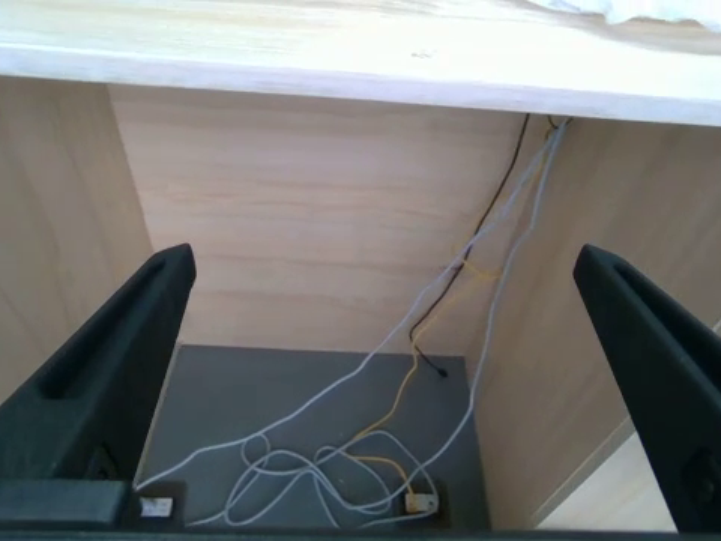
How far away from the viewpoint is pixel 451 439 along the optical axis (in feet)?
3.841

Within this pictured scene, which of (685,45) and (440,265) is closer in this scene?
(685,45)

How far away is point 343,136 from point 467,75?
629 mm

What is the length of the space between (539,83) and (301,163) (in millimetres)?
685

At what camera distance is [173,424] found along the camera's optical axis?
1.152 metres

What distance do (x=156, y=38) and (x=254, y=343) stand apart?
3.524 ft

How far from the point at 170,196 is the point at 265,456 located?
1.965 feet

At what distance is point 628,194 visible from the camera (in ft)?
2.172

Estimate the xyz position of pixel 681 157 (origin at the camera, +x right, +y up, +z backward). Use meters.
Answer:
(0.360, 0.127, -0.571)

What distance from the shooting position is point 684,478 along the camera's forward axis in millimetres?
92

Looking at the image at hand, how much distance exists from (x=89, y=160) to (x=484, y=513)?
1.028m

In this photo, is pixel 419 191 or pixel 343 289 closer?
pixel 419 191

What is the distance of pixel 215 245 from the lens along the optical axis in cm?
106.5

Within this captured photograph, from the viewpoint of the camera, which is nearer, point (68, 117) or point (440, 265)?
point (68, 117)

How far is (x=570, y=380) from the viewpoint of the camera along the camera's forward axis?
779 millimetres

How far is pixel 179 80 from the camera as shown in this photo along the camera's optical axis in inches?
10.61

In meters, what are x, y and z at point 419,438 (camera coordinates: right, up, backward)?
(0.140, -0.391, -1.172)

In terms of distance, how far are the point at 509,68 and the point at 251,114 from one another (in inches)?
25.27

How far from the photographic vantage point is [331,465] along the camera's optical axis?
3.673 ft

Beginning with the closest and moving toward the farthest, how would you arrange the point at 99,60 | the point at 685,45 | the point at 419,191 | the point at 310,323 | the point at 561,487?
the point at 99,60, the point at 685,45, the point at 561,487, the point at 419,191, the point at 310,323

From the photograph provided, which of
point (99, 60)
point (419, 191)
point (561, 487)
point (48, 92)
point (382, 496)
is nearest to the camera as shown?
point (99, 60)

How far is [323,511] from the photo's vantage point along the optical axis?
1.059 metres

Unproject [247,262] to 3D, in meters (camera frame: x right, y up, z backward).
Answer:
(-0.246, 0.018, -1.098)
